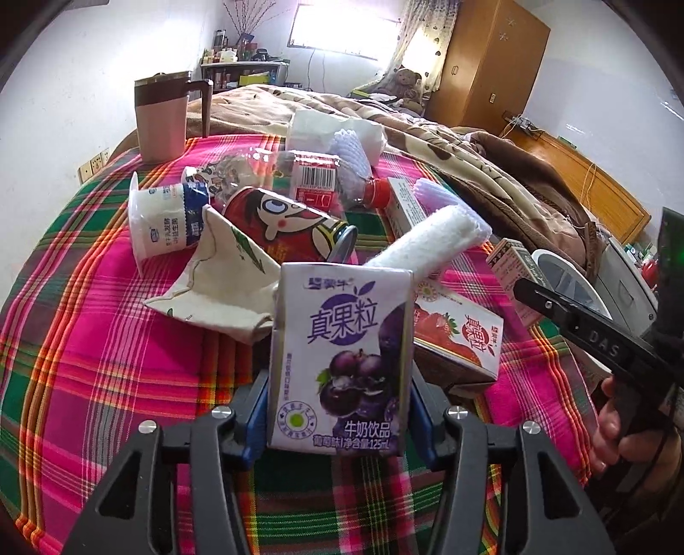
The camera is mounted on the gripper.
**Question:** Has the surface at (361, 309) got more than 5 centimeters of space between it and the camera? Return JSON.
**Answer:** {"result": true}

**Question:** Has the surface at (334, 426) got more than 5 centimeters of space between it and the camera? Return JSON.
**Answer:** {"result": true}

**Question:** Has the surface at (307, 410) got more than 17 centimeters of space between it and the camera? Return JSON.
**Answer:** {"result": false}

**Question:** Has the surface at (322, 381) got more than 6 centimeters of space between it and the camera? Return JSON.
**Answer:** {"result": true}

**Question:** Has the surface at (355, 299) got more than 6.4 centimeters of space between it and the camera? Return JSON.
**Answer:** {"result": true}

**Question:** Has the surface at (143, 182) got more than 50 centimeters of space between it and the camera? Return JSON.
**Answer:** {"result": false}

